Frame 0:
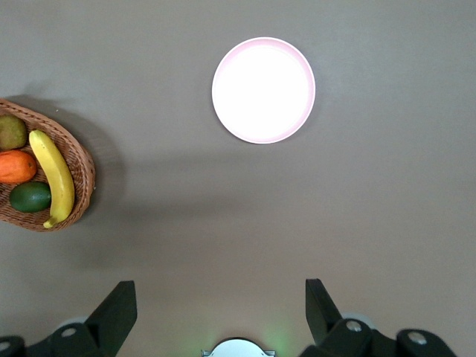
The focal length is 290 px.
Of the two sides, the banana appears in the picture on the left.
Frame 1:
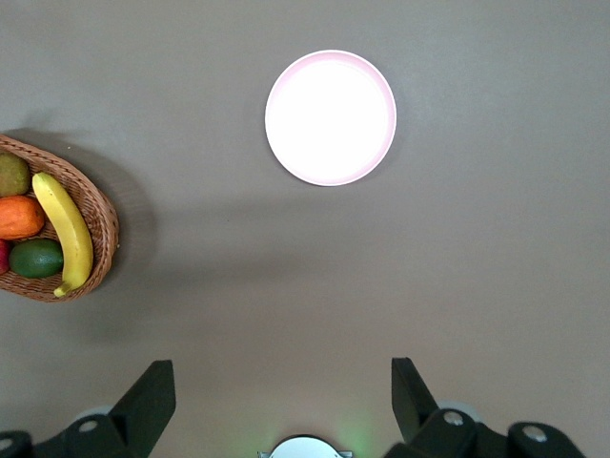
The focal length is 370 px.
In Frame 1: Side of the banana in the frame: left.
